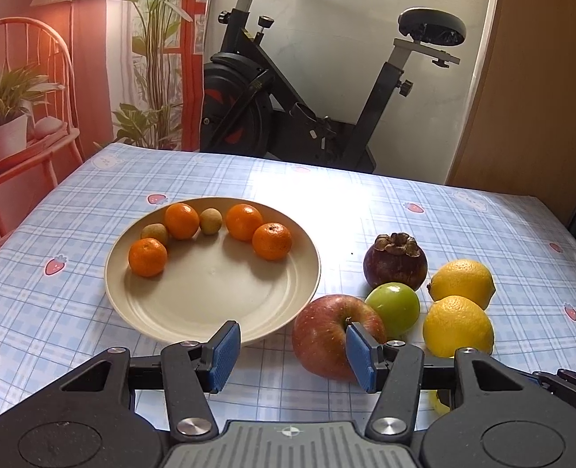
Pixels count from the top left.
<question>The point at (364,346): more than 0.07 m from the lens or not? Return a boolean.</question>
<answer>True</answer>
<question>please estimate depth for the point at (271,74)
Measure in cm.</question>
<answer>105.5 cm</answer>
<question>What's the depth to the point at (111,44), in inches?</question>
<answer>27.3 in</answer>
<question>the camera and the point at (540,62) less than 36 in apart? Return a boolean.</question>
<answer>True</answer>
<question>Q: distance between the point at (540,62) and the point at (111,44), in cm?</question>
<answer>100.7 cm</answer>
